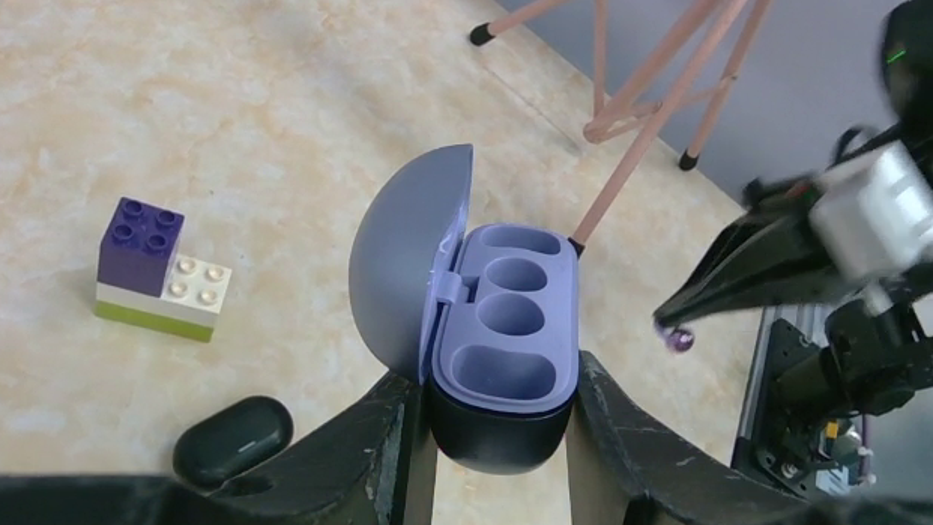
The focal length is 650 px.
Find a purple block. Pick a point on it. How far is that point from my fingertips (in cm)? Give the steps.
Where the fingertips would meet: pixel (498, 367), depth ≈ 14.9 cm
Purple block: pixel (140, 236), depth ≈ 32.9 cm
Forward = object depth − fingertip depth = 32.9 − 14.9 = 18.0 cm
Right of the fingertips ≈ -18.3 cm
Down from the fingertips ≈ -4.3 cm
Total distance = √(forward² + right² + down²) = √(18.0² + (-18.3)² + (-4.3)²) = 26.0 cm
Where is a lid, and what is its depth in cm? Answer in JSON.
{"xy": [410, 230], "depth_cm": 11.9}
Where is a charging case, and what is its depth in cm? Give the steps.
Pixel: (463, 298)
Edge pixels: (387, 181), (564, 428)
Apparent size = √((564 − 387)² + (428 − 181)²) = 304 px
Actual size ≈ 5.8 cm
Distance = focal length × actual size / apparent size = 650 × 5.8 / 304 = 12.4 cm
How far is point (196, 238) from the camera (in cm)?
42.9
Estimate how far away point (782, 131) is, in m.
0.80
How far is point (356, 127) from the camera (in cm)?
55.5
